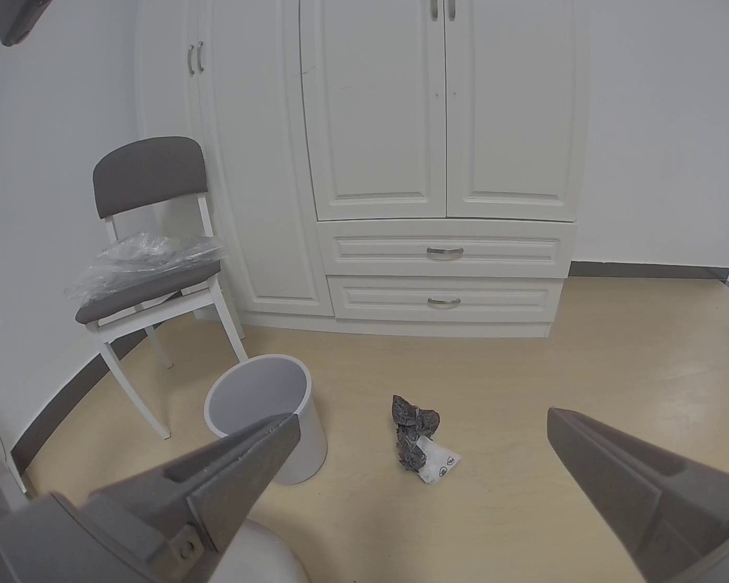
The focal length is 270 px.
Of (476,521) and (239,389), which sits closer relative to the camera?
(476,521)

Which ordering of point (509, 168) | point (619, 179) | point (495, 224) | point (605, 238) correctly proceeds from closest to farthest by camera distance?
1. point (509, 168)
2. point (495, 224)
3. point (619, 179)
4. point (605, 238)

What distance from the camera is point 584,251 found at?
3.713 ft

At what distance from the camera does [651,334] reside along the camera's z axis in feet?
2.32

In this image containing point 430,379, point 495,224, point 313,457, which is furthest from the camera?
point 430,379

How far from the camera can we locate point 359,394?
783 millimetres

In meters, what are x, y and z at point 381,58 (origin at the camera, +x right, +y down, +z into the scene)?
(0.017, -0.604, 0.566)

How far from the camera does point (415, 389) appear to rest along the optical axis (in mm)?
769

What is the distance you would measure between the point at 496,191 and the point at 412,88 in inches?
14.17

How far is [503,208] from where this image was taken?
671 mm

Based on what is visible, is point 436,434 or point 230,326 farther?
point 230,326

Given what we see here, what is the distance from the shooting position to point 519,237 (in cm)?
68.4

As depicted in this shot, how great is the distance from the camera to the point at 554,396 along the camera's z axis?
629 millimetres

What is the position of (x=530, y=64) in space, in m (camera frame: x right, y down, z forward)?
(0.393, -0.580, 0.464)

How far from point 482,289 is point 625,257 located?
1.11 meters

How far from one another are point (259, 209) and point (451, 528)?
1.02 meters

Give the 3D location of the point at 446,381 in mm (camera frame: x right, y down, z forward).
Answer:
(242, 277, 773)

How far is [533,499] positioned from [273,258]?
103.2 centimetres

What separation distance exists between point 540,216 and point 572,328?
531 millimetres

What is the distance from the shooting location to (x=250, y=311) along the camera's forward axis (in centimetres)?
113.7

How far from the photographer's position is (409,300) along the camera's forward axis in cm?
89.8

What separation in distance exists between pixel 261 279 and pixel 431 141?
765mm
